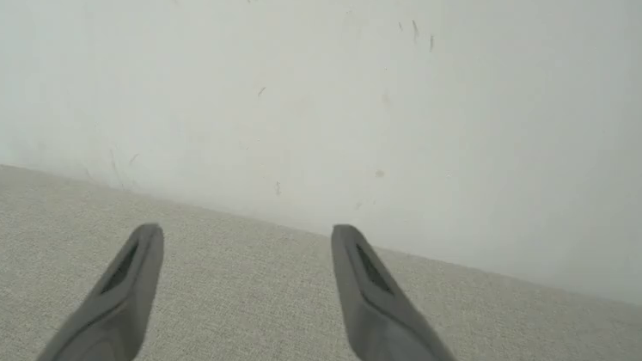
[request] Give the range difference of point (197, 72) relative to point (628, 59). Use cm. No need to be exact.
[reply] 10 centimeters
[request] For this image, determine the depth of point (34, 191). Use cm. No need to be exact.
[reply] 47 centimeters
[request] Compare point (637, 38) with point (256, 201): which one is closer to the camera?
[reply] Point (637, 38)
[request] Give the 3D distance separating point (34, 191) and point (637, 38). Use cm. No need to be exact.
[reply] 64 centimeters
[request] Distance of point (623, 298) from the lens, in cm? No need to be exact.
[reply] 50 centimeters
[request] Tell me the distance from the viewpoint to point (562, 258). Use cm. No need to be exact.
[reply] 51 centimeters
[request] how far point (197, 72) from point (256, 201)
Use cm. No need to be exact.
[reply] 19 centimeters
